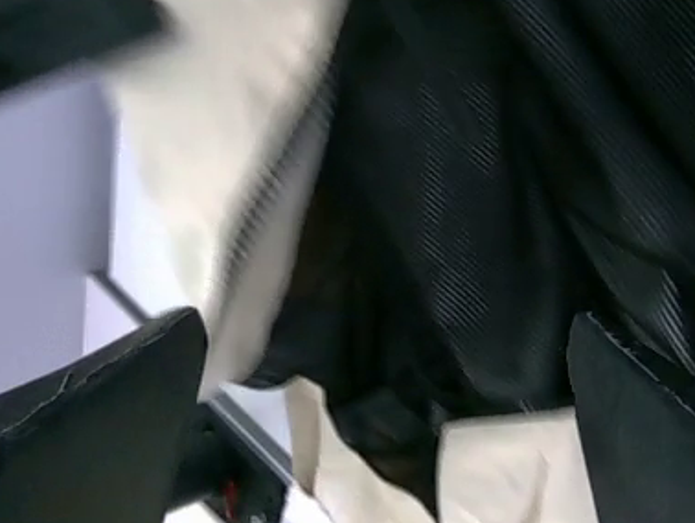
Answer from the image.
### the camera and the spot at (528, 210) less than 590mm apart?
[A] No
[B] Yes
B

### Tell me the distance from the viewpoint to the spot at (85, 345).
[A] 361mm
[B] 1385mm
[C] 885mm
[D] 565mm
C

### Say the depth of the spot at (208, 137).
[A] 434mm
[B] 222mm
[C] 114mm
[D] 58mm
B

### Give me the range from the camera to the spot at (39, 315).
[A] 504mm
[B] 839mm
B

### Depth of the spot at (561, 363) from the viewer?
[A] 210mm
[B] 317mm
B

### Which one is farther, camera-wise: the spot at (149, 453) or the spot at (361, 264)?
[A] the spot at (149, 453)
[B] the spot at (361, 264)
B

